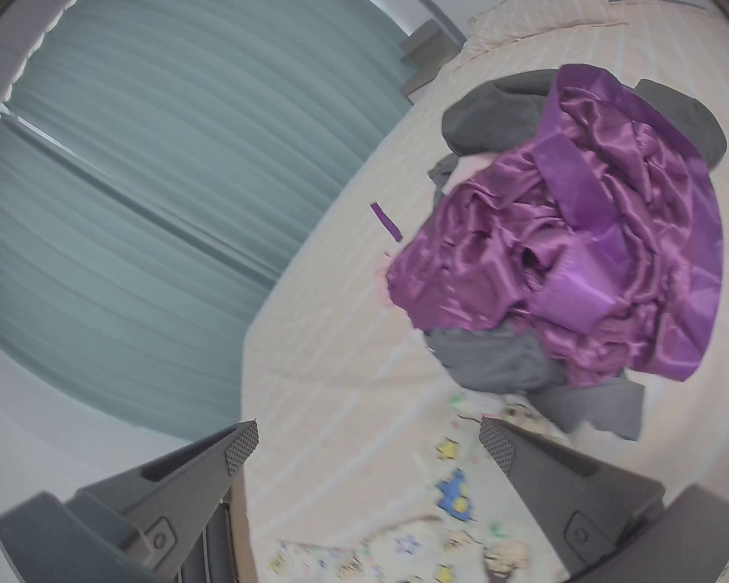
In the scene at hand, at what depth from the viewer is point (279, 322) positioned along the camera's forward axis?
2.365ft

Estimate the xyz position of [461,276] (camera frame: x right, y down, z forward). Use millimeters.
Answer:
(81, -13, 188)

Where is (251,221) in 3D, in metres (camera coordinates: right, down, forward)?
(-0.586, -0.370, 1.134)

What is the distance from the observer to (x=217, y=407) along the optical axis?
1430mm

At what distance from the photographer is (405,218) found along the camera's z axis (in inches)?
17.63

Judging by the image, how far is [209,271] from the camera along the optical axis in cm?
114.6

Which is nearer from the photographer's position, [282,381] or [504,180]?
[504,180]

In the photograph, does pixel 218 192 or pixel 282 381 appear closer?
pixel 282 381

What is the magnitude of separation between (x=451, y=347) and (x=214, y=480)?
7.41 inches

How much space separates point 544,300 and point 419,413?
17.3 centimetres

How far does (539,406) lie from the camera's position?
0.127m

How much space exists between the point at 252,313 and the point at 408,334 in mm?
1271

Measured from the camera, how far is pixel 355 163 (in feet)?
4.083

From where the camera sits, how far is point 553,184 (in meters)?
0.137

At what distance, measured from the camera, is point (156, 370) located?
3.792ft

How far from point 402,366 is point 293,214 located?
1149mm

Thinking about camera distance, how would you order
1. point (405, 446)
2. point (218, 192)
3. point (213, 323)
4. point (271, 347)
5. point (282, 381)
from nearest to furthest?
1. point (405, 446)
2. point (282, 381)
3. point (271, 347)
4. point (218, 192)
5. point (213, 323)

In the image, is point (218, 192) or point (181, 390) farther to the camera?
point (181, 390)

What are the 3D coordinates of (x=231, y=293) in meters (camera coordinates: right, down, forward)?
(-0.765, 0.005, 1.238)

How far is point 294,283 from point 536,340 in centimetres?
74.7

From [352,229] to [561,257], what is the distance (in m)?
0.555

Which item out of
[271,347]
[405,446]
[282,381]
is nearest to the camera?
[405,446]

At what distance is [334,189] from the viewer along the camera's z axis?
49.39 inches
